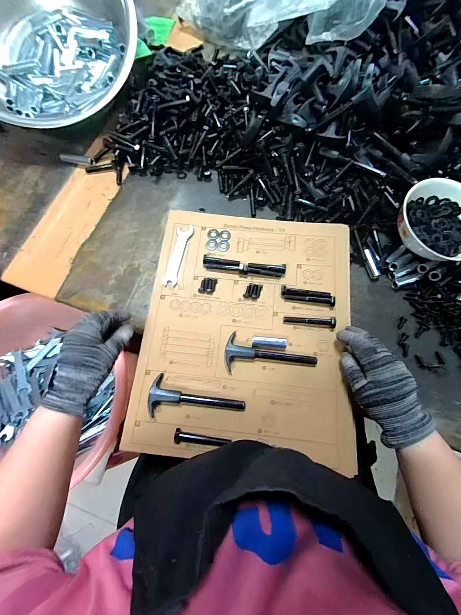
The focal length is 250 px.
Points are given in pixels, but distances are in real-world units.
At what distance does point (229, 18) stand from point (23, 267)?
671 millimetres

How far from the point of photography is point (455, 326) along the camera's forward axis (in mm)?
396

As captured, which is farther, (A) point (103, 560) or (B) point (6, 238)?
(B) point (6, 238)

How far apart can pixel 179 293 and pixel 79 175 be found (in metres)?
0.34

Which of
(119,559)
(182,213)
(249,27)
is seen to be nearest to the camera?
(119,559)

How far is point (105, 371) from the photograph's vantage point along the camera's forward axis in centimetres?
30.8

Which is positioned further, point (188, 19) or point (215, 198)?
point (188, 19)

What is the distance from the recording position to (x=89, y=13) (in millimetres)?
510

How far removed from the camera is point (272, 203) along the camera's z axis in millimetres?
467

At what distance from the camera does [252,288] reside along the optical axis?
393mm

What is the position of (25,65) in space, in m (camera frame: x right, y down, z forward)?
(-0.422, -0.498, 0.518)

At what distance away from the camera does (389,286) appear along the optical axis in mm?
427

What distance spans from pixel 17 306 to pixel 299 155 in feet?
2.10

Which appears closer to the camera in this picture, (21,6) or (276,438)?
(276,438)

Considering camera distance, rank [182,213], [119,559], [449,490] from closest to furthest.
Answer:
[119,559], [449,490], [182,213]

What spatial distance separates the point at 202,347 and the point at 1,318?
0.47 metres

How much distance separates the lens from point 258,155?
1.538ft

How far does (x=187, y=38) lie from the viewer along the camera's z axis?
638mm

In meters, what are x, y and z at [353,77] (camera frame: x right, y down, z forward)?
(0.209, -0.390, 0.427)

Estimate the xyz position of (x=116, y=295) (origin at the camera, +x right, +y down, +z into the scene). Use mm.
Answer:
(-194, -21, 428)

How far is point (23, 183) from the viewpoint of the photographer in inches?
19.79

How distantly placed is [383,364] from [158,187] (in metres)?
0.48

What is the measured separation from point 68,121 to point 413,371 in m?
0.74
